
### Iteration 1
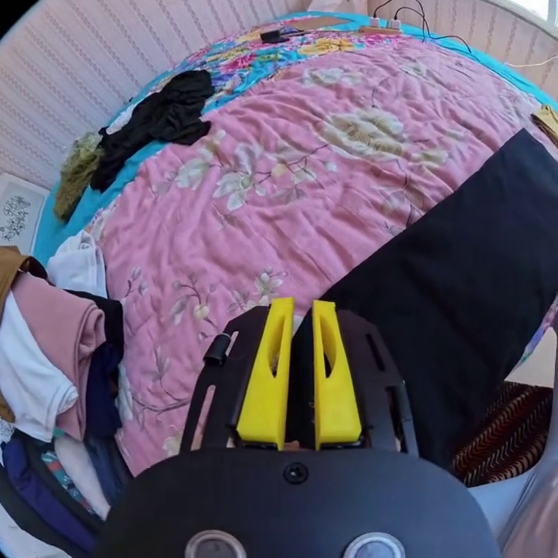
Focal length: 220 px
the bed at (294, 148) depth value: 398 millimetres
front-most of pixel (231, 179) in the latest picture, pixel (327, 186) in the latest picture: Pixel (327, 186) in the latest picture

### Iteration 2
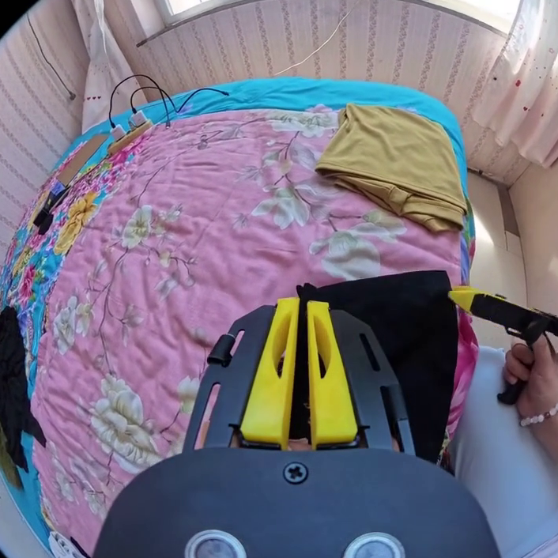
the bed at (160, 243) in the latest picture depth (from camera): 390 millimetres
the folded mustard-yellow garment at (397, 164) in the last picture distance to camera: 336 millimetres
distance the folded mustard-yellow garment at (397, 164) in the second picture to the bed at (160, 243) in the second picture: 454 millimetres
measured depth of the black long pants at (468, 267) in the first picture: 223 millimetres
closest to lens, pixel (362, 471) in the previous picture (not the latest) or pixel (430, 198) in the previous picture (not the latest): Pixel (362, 471) in the previous picture (not the latest)
